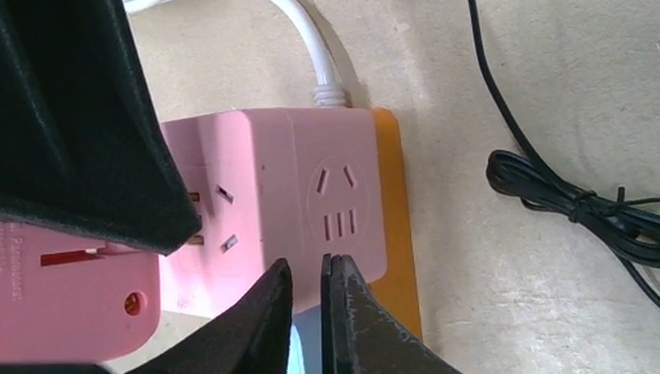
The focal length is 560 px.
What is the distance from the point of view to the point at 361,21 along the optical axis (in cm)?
22.5

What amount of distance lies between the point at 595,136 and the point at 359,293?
0.108 metres

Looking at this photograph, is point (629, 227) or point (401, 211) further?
point (401, 211)

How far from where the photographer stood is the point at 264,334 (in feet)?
0.306

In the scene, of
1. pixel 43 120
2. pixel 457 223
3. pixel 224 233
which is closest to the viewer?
pixel 43 120

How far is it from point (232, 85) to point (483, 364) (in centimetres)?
17.1

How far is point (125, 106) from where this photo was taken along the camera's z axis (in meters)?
0.128

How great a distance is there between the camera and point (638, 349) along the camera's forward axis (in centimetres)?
17.9

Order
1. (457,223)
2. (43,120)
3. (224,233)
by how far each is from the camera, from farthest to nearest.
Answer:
(457,223), (224,233), (43,120)

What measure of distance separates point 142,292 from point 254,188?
0.039 meters

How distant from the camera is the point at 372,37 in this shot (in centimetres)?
22.3

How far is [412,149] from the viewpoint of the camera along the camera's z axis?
0.219 meters

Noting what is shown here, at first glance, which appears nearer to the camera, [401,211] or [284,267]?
[284,267]

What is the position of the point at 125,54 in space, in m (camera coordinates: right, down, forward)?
(-0.045, -0.029, 0.122)

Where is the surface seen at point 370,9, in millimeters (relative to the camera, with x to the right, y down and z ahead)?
(16, -71, 222)

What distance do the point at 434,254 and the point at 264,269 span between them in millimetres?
91

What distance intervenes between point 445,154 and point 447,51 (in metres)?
0.038

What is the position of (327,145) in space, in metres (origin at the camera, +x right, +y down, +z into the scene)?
(-0.001, -0.013, 0.172)

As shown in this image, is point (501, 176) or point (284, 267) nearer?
point (284, 267)

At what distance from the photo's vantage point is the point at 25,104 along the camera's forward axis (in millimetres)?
110

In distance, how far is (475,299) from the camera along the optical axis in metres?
0.212

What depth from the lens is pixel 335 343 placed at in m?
0.091

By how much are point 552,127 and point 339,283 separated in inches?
4.14
